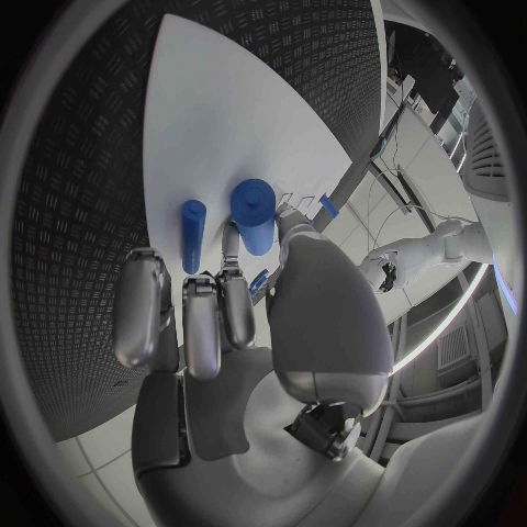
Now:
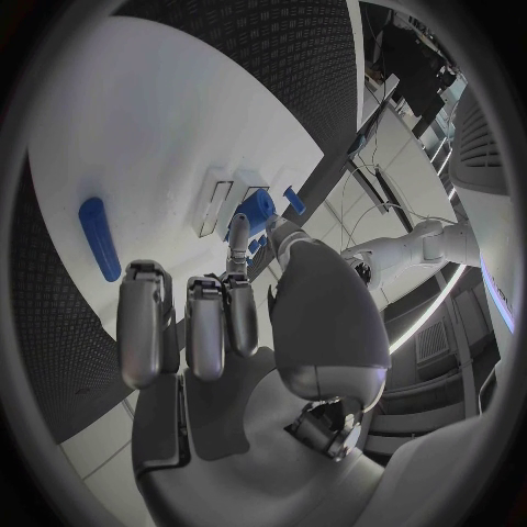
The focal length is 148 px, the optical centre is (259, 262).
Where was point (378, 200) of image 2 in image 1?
[401, 201]
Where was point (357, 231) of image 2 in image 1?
[382, 234]
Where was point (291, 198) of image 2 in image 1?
[325, 202]
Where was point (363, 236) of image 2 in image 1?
[388, 238]
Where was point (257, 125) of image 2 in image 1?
[310, 146]
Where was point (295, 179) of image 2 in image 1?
[329, 186]
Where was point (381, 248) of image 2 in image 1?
[406, 248]
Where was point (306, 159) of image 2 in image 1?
[338, 168]
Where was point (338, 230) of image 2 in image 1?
[361, 232]
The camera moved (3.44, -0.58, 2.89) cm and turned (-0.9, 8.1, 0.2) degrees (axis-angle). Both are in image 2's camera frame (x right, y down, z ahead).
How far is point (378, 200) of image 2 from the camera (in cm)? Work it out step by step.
In image 1: (401, 201)
Lens distortion: too large to triangulate
Depth by eye ≈ 68.3 cm
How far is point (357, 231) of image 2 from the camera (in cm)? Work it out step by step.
In image 1: (382, 234)
Lens distortion: too large to triangulate
Depth by eye ≈ 131.7 cm
